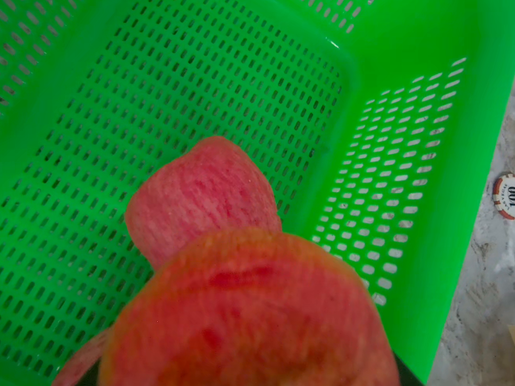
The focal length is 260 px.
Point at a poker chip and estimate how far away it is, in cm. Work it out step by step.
Position in the image: (512, 196)
Opposite edges: (510, 173), (510, 220)
Apparent size = 220 − 173 = 47 px
Physical size ≈ 4.2 cm
Depth = focal length × physical size ÷ apparent size = 260 × 4.2 ÷ 47 = 23.2 cm
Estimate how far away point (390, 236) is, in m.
0.134
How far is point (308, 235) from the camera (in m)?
0.185
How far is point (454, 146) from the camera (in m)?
0.126
